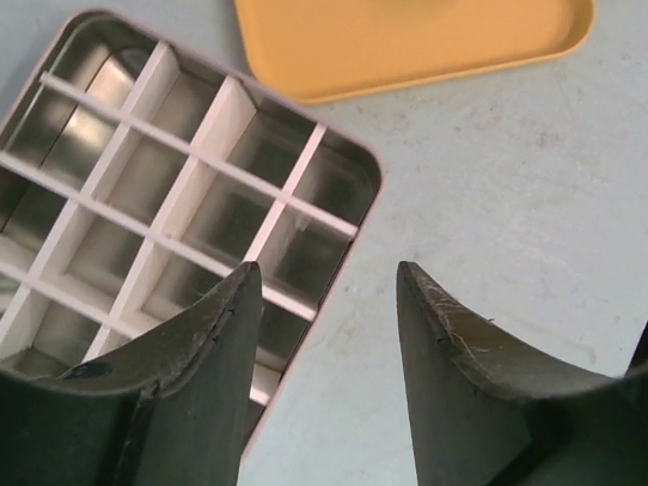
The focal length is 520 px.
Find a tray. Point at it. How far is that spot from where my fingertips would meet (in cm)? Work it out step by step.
Where the fingertips would meet: at (327, 270), depth: about 14.9 cm
Tray: at (376, 11), depth: about 32.4 cm
Ahead = object depth - fingertip depth = 32.4 - 14.9 = 17.5 cm
Right of the fingertips: about 2.8 cm
Down from the fingertips: about -14.3 cm
Total distance = sqrt(ahead^2 + right^2 + down^2) = sqrt(17.5^2 + 2.8^2 + (-14.3)^2) = 22.8 cm
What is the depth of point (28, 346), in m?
0.280
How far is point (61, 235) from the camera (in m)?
0.251
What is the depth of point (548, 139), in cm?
32.6
